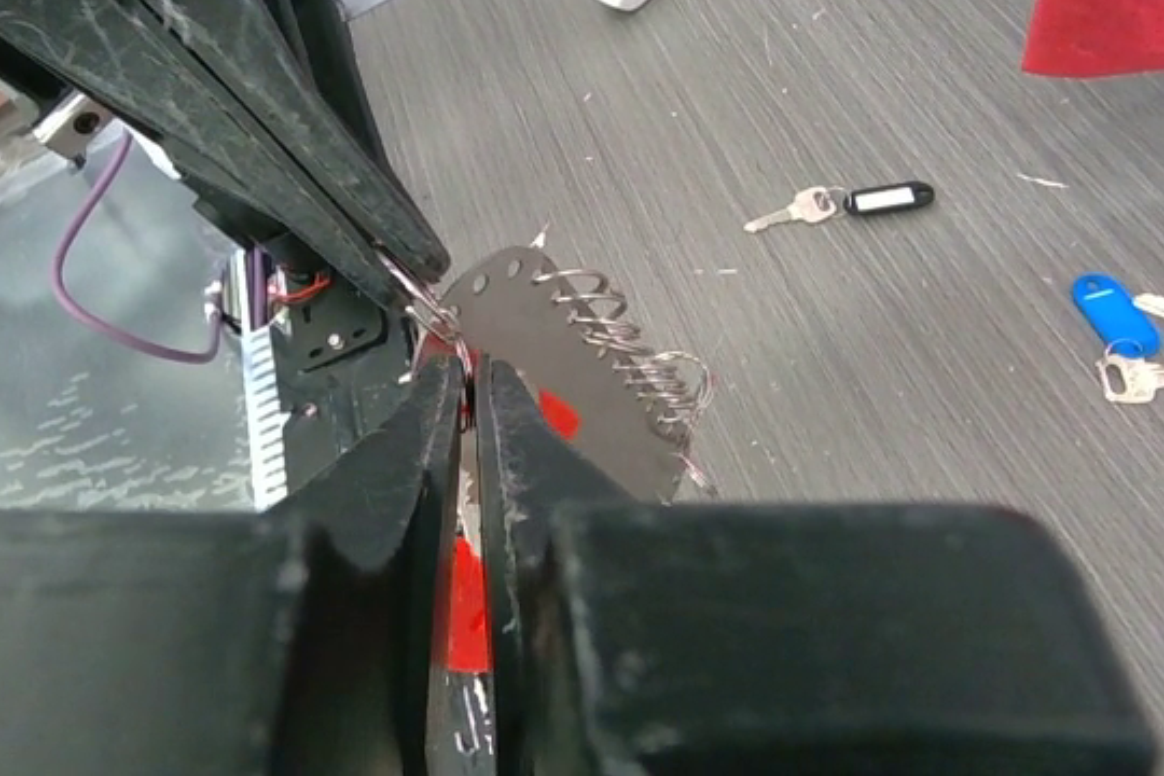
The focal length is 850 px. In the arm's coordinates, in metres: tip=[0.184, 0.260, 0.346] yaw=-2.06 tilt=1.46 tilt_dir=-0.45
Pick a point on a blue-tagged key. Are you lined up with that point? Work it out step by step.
Blue-tagged key: pixel (1121, 326)
Going straight down, the gripper lands at: (467, 374)
Offset right in the picture ≈ 0.217 m
Offset up in the picture ≈ 0.133 m
Picture right, in the arm's axes = (cos(yaw), sin(yaw)) = (cos(-2.06), sin(-2.06)) = (-0.470, -0.883)
Picture up, in the arm's axes = (-sin(yaw), cos(yaw)) = (0.883, -0.470)
Move = offset right × picture right + offset up × picture up = 0.217 × (-0.470, -0.883) + 0.133 × (0.883, -0.470) = (0.015, -0.254) m
New position = tip + move = (0.184, 0.260) + (0.015, -0.254) = (0.199, 0.006) m
Length of the move = √(0.015² + (-0.254)²) = 0.254 m
Lined up (within 0.02 m)? 0.254 ≥ 0.02, so no
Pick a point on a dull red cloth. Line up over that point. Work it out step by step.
Dull red cloth: pixel (1106, 16)
Going straight down, the gripper lands at: (467, 374)
Offset right in the picture ≈ 0.203 m
Offset up in the picture ≈ 0.197 m
Picture right, in the arm's axes = (cos(yaw), sin(yaw)) = (cos(-2.06), sin(-2.06)) = (-0.470, -0.883)
Picture up, in the arm's axes = (-sin(yaw), cos(yaw)) = (0.883, -0.470)
Move = offset right × picture right + offset up × picture up = 0.203 × (-0.470, -0.883) + 0.197 × (0.883, -0.470) = (0.079, -0.272) m
New position = tip + move = (0.184, 0.260) + (0.079, -0.272) = (0.263, -0.012) m
Length of the move = √(0.079² + (-0.272)²) = 0.283 m
Lined up before the move (within 0.02 m)? 0.283 ≥ 0.02, so no
